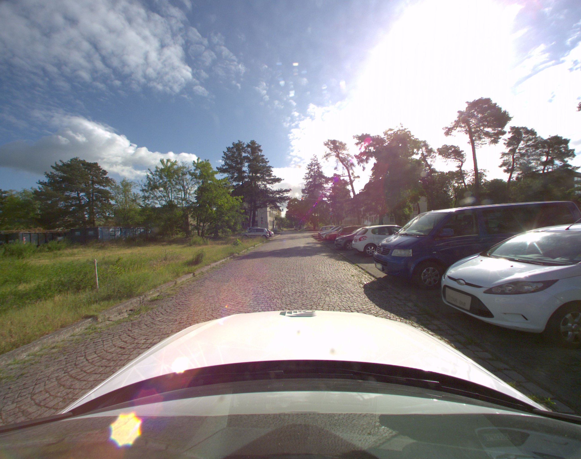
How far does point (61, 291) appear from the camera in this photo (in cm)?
468

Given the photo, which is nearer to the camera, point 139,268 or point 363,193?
point 139,268

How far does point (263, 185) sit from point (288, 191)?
252 inches

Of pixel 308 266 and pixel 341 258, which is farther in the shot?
pixel 341 258

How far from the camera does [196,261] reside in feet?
29.0

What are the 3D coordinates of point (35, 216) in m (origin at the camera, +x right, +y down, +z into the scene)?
(-59.56, -2.63, 50.03)

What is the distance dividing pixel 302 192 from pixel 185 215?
159 ft

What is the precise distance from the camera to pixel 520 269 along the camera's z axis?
3.06 metres

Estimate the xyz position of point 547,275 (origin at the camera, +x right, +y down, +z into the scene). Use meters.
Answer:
(3.33, 0.61, 2.86)

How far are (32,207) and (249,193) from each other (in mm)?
51337

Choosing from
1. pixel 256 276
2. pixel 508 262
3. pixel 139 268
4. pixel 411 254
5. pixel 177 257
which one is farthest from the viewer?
pixel 177 257

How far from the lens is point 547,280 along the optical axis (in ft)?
9.20

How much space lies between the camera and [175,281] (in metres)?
6.59

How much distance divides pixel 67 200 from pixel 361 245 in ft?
207

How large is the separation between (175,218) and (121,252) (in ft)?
37.1

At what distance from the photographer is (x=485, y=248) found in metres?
4.20

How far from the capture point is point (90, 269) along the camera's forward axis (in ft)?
18.2

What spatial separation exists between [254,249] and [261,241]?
6138 millimetres

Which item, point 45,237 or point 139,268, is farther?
point 45,237

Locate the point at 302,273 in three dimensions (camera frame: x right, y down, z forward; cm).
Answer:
(26, 143, 702)

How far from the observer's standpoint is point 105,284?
5280 mm

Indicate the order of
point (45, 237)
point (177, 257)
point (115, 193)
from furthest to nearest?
point (115, 193)
point (45, 237)
point (177, 257)

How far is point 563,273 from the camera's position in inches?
111
